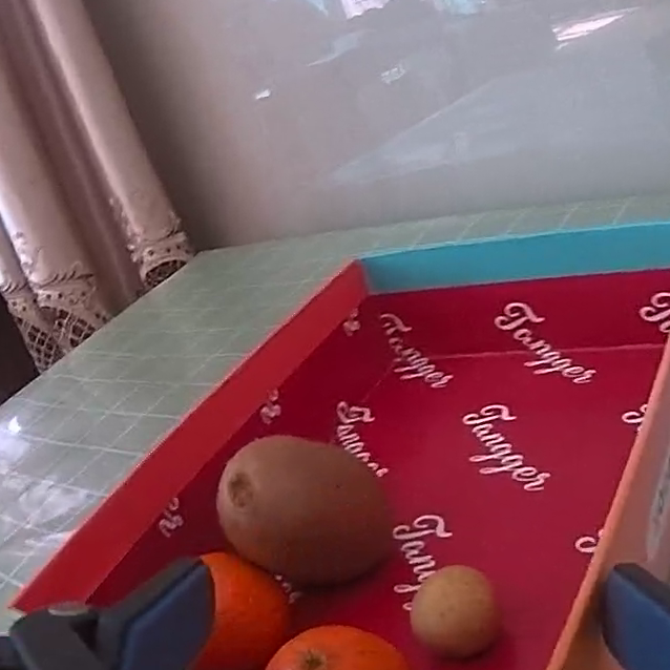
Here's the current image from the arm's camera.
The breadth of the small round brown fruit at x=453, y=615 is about 2.4cm.
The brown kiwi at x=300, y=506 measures 5.4cm across.
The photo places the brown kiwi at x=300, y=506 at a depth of 22.8cm.
